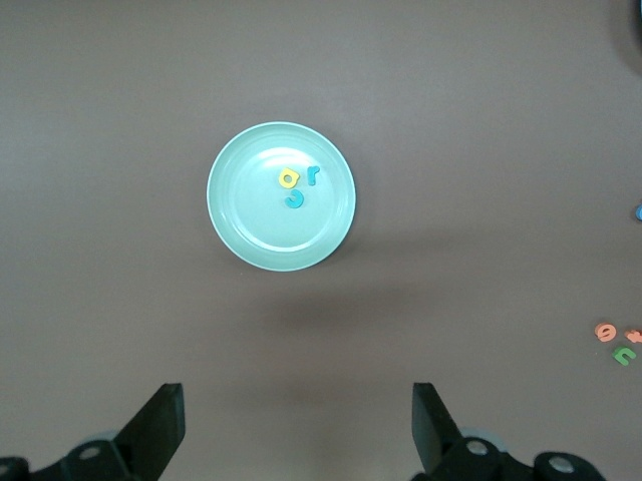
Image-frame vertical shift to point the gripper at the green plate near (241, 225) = up
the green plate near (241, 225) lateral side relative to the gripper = left
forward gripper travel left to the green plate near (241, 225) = 15 in
